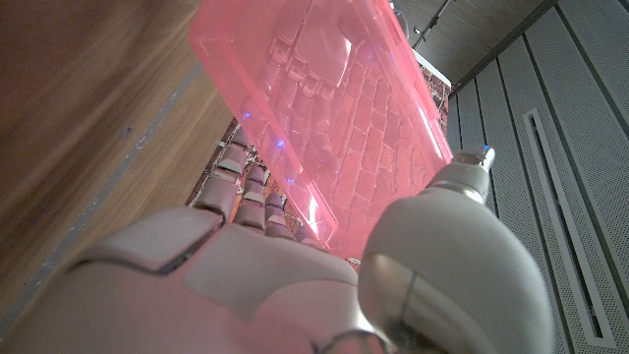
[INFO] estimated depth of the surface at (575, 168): 1.174 metres
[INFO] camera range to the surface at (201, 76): 0.385 metres
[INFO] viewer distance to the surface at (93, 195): 0.244 metres
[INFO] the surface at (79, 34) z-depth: 0.174 metres
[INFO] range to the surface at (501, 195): 1.479 metres
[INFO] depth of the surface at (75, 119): 0.194 metres
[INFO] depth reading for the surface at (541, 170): 1.323 metres
